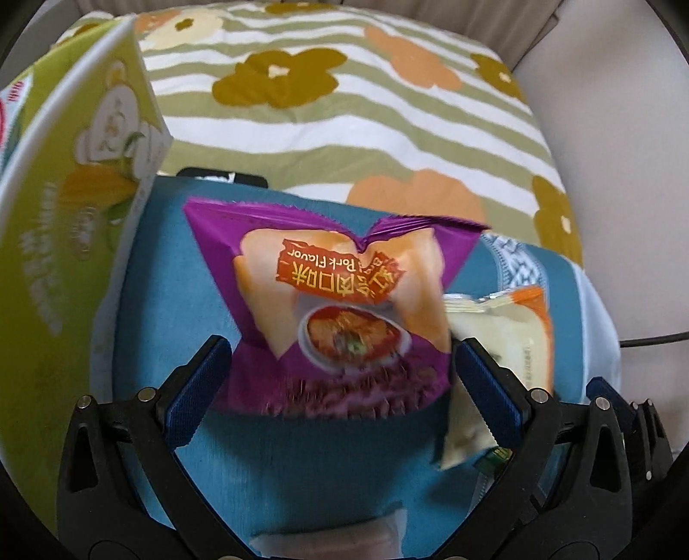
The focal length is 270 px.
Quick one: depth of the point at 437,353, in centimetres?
10.0 cm

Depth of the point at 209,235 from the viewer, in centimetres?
9.3 cm

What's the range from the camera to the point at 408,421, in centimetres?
14.8 cm

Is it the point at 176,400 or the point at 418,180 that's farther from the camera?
the point at 418,180

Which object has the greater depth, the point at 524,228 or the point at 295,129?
the point at 524,228

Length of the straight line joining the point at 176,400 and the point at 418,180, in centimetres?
43.7 cm

